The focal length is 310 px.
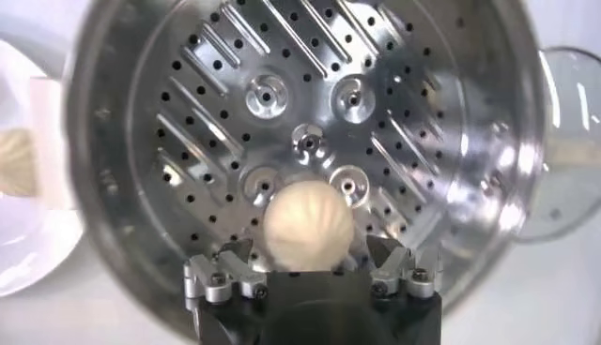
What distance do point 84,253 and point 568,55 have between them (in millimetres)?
721

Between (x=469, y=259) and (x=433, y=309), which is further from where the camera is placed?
(x=469, y=259)

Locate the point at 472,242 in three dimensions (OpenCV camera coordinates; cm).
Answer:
(13.0, 4.9, 23.5)

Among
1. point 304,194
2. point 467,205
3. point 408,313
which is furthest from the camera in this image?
point 467,205

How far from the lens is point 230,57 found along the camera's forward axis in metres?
0.236

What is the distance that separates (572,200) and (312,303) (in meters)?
0.535

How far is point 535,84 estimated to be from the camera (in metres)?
0.201

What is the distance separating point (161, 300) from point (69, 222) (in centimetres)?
25.3

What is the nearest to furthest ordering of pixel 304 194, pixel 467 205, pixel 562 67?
pixel 304 194 → pixel 467 205 → pixel 562 67

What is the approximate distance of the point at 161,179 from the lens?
9.78 inches

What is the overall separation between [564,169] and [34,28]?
71.5cm

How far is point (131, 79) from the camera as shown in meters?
0.220

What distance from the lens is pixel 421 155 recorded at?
0.913ft

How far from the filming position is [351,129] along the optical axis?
26.2 centimetres

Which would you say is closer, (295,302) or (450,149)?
(295,302)

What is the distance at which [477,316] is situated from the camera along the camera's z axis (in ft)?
1.649

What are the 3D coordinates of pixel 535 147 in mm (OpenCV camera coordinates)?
(154, -20, 201)

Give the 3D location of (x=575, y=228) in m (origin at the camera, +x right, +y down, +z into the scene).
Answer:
(0.442, 0.081, 0.495)

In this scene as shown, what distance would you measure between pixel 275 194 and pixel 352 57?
0.129 meters

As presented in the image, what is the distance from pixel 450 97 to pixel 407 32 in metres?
0.068

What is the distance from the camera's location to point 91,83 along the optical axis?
169 mm

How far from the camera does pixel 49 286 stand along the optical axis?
394mm

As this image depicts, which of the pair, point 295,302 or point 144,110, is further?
point 144,110
